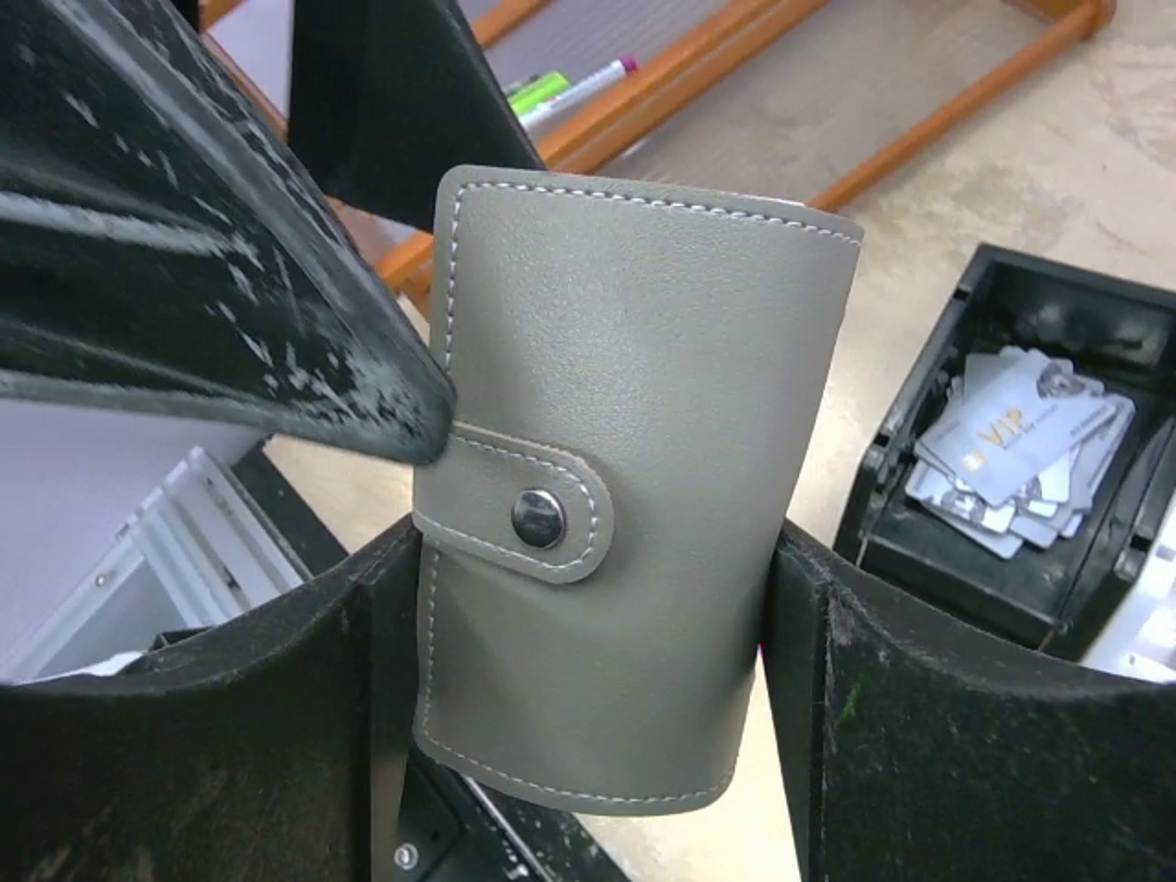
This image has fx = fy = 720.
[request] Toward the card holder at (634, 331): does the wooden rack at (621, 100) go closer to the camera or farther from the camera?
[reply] closer
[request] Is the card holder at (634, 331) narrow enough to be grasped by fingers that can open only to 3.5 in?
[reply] Yes.
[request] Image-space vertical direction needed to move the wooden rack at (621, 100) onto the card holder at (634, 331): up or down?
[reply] down
